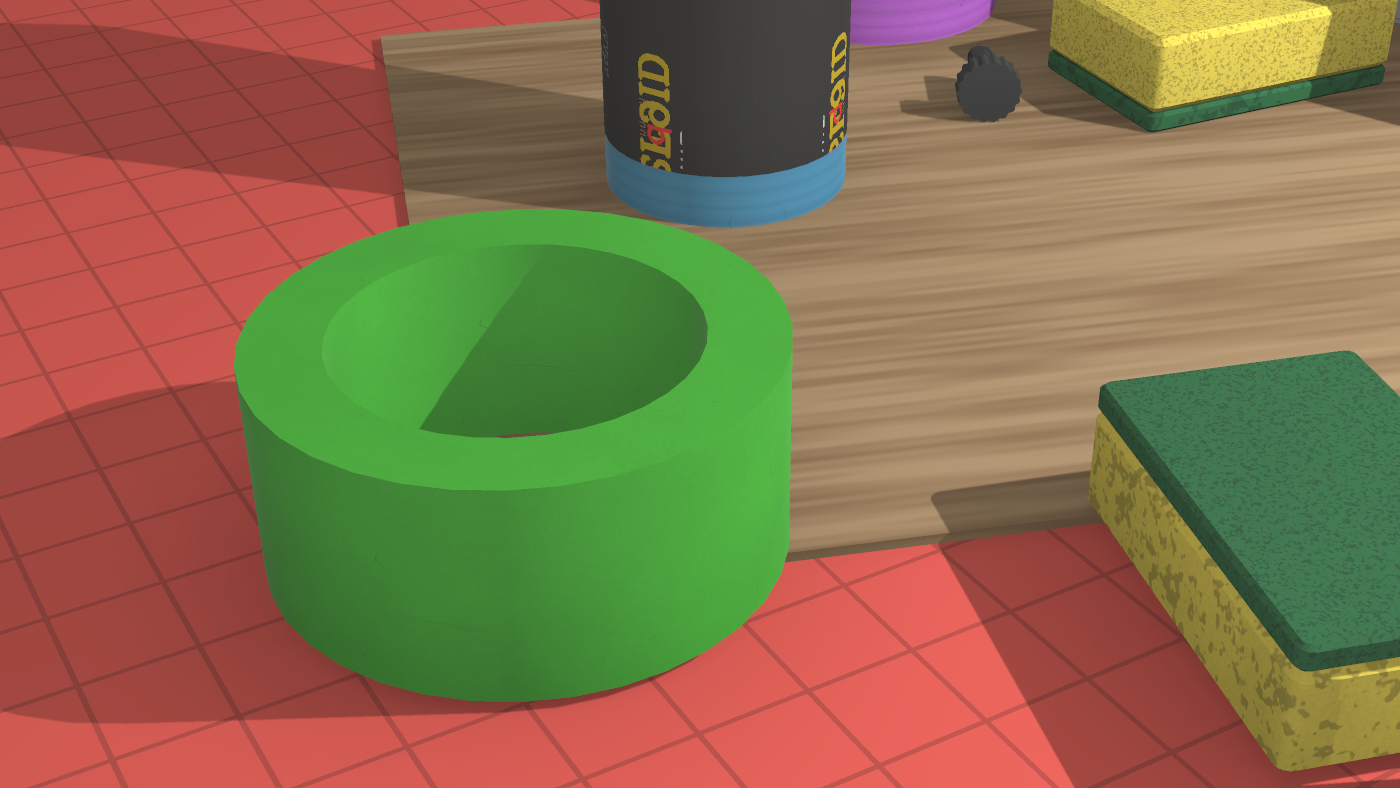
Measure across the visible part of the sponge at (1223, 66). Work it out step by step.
Actual span ≈ 10.2 cm
Edge pixels: (1048, 66), (1383, 66)
Span in pixels = 1383 - 1048 = 335 px
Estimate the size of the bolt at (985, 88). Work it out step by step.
Actual span ≈ 2.0 cm
Edge pixels: (970, 115), (1005, 58)
Span in pixels = √((1005 - 970)² + (115 - 58)²) = 67 px
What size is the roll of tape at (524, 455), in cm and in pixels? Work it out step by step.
Actual span ≈ 10.4 cm
Edge pixels: (247, 455), (790, 455)
Span in pixels = 790 - 247 = 543 px
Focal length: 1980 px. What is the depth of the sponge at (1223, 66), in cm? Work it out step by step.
Depth = focal length · actual span / span in pixels = 1980 · 10.2 / 335 = 60.3 cm
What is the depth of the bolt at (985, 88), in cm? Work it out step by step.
Depth = focal length · actual span / span in pixels = 1980 · 2.0 / 67 = 59.1 cm
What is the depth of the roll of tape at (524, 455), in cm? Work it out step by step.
Depth = focal length · actual span / span in pixels = 1980 · 10.4 / 543 = 37.9 cm
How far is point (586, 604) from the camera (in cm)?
36.1
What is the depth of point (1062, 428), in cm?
44.9
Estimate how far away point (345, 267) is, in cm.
41.6
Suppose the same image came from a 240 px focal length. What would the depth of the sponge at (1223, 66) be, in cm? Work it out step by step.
Depth = focal length · actual span / span in pixels = 240 · 10.2 / 335 = 7.3 cm
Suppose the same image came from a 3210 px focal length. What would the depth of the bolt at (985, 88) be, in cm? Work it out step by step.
Depth = focal length · actual span / span in pixels = 3210 · 2.0 / 67 = 95.8 cm
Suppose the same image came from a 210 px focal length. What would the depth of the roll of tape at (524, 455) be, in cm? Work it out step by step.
Depth = focal length · actual span / span in pixels = 210 · 10.4 / 543 = 4.0 cm
